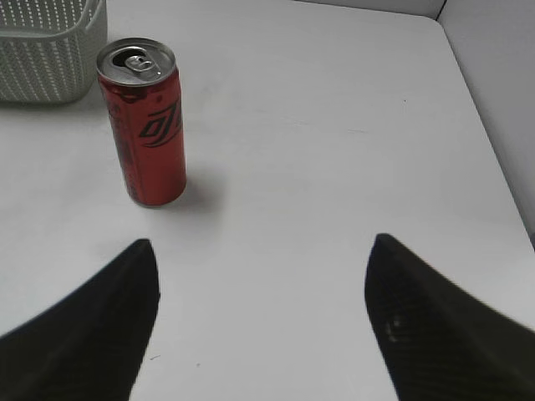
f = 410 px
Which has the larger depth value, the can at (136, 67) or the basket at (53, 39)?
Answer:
The basket
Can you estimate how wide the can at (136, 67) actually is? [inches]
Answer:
About 2.1 in
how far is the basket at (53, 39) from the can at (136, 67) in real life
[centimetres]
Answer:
About 14.2 cm
